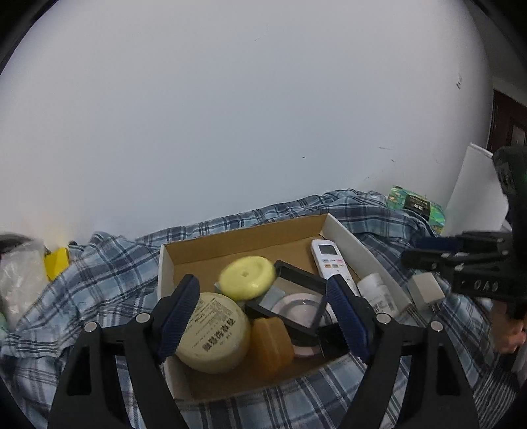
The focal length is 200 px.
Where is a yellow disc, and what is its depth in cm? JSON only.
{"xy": [247, 277], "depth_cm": 19.0}
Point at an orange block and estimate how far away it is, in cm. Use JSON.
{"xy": [271, 343], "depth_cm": 12.3}
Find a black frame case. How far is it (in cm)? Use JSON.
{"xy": [290, 297], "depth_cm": 20.2}
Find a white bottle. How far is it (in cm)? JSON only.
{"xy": [375, 290], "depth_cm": 17.9}
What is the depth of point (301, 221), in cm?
28.5
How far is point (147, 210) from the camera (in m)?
0.286
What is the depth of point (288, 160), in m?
0.346
